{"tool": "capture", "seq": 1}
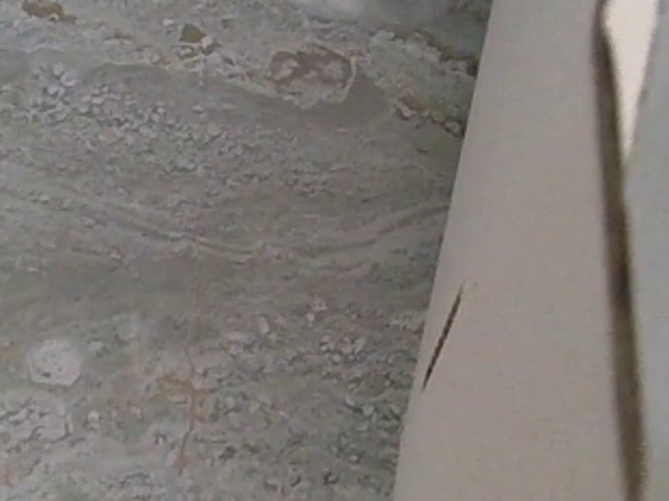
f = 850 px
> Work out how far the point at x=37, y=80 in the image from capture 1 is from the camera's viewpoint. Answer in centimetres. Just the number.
18.7
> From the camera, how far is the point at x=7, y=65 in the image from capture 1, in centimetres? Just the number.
18.6
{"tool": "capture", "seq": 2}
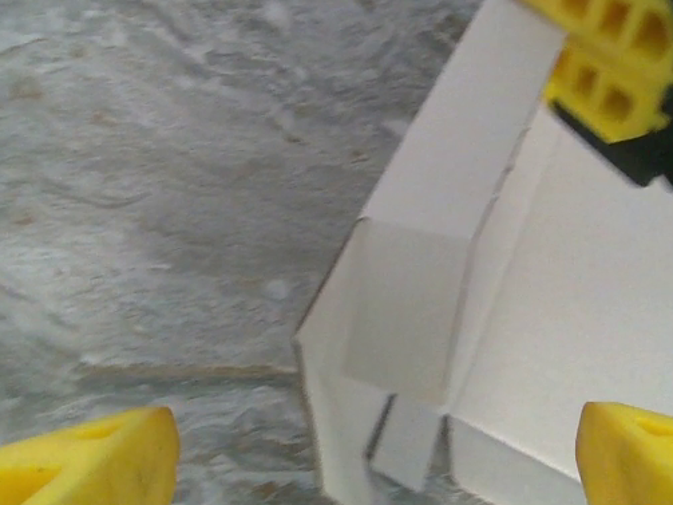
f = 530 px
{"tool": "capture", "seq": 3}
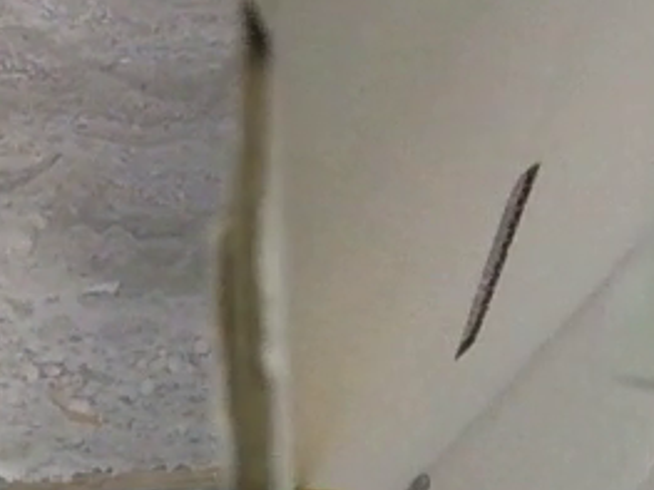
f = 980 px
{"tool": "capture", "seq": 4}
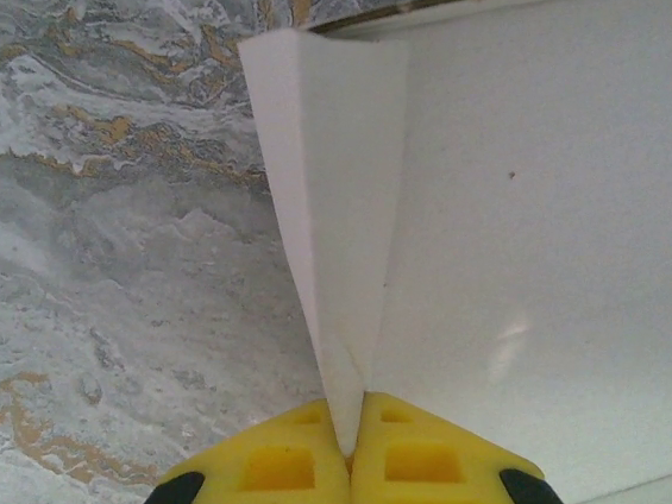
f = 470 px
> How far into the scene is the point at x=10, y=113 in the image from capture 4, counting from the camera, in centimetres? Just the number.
10.2
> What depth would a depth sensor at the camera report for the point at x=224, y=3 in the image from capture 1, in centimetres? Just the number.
21.0
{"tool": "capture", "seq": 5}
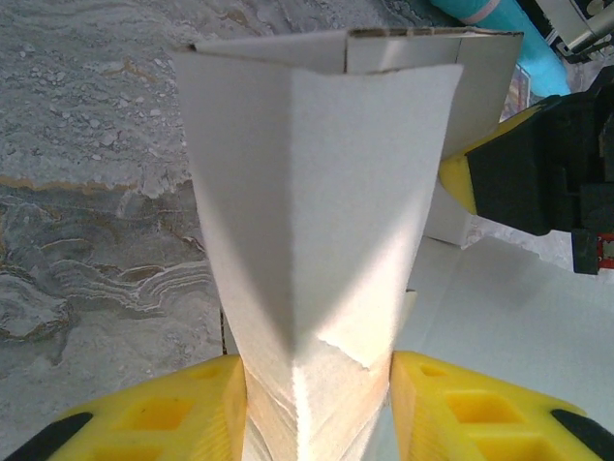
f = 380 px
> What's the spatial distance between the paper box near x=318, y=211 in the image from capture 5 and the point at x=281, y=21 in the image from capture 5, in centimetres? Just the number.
18.5
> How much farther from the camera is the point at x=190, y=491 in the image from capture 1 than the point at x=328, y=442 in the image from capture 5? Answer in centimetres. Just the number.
7.9
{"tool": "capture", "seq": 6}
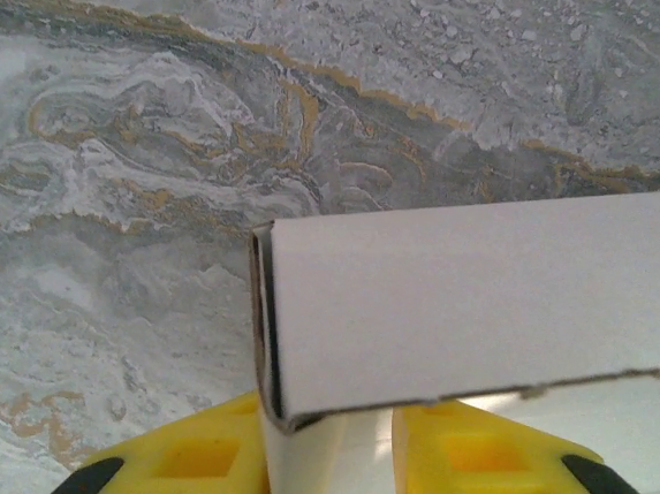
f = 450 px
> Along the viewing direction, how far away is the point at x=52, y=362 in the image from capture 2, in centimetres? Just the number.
22.6
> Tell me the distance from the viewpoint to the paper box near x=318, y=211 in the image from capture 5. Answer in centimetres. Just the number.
5.7
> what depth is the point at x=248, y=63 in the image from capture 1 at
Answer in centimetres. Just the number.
20.6
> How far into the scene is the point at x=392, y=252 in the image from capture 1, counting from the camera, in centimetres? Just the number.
20.0
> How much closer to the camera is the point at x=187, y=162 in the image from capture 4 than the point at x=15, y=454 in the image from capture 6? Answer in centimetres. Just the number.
2.3
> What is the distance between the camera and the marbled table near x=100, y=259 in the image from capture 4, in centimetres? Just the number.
10.9
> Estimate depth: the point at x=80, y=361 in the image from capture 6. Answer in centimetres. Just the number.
12.9
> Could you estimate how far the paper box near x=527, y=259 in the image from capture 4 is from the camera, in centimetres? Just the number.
12.0
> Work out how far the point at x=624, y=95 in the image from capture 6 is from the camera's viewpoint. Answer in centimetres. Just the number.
14.0
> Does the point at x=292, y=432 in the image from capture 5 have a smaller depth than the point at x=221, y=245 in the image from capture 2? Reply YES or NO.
YES.
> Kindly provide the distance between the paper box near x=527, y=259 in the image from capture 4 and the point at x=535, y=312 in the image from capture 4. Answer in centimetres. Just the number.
1.5
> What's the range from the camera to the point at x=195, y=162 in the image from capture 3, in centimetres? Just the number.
24.9
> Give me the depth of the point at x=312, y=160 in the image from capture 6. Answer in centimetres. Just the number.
13.2
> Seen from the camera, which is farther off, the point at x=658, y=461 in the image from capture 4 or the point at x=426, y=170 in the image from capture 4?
point at x=658, y=461 in the image from capture 4
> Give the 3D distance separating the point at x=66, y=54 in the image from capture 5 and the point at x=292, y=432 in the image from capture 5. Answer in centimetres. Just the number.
15.7
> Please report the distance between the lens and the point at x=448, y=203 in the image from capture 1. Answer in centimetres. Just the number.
21.1
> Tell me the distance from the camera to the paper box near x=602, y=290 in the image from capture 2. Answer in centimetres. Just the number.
25.1
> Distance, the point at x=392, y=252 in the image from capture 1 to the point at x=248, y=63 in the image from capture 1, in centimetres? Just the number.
5.7
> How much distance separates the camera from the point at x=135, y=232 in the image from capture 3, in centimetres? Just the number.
24.4
